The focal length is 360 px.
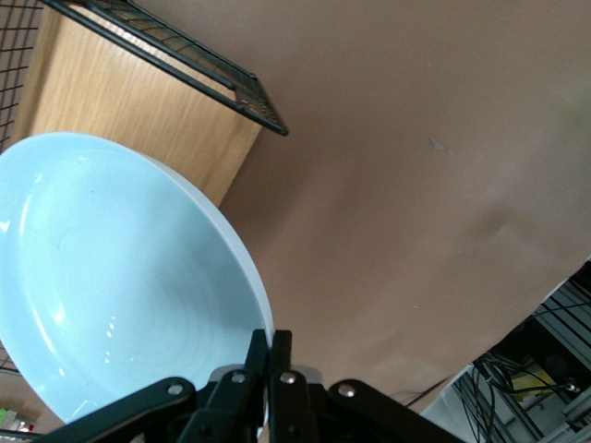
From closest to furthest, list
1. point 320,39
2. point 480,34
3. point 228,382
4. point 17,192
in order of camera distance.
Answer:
point 228,382, point 17,192, point 320,39, point 480,34

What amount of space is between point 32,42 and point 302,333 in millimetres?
533

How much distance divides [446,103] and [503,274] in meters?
0.35

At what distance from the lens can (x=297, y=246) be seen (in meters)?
0.53

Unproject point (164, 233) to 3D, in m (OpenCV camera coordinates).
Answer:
(-0.063, 0.005, 0.168)

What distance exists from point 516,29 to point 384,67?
6.70 inches

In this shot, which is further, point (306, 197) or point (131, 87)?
point (306, 197)

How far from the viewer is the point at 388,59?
1.387 feet

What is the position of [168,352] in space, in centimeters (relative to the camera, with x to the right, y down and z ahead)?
(-7.0, 7.0, 19.1)

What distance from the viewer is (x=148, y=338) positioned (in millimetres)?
193

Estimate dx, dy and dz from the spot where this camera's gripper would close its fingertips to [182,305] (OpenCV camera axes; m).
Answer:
(-0.048, -0.018, 0.017)

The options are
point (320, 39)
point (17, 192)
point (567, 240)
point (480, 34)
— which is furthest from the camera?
point (567, 240)

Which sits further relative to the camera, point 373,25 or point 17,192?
point 373,25

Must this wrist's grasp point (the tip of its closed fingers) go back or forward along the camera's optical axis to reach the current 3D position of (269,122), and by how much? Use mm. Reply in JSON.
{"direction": "forward", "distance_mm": 26}

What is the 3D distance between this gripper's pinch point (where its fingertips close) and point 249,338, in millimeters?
14

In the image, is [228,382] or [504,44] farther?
[504,44]

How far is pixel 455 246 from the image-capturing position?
0.58 metres

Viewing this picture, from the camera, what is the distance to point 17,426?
0.58 m

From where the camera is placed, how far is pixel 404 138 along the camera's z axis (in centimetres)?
47.6

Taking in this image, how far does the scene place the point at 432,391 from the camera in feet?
2.54

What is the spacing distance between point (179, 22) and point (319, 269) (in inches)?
14.65

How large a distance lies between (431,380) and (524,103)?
570 mm

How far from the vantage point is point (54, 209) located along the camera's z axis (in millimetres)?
175

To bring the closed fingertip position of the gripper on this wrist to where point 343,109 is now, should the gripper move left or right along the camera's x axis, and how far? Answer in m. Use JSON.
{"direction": "right", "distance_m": 0.067}

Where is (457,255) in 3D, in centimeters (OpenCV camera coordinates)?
(26.7, 5.4, 59.4)

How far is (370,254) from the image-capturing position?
561 millimetres

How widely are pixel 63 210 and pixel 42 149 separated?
0.115 ft
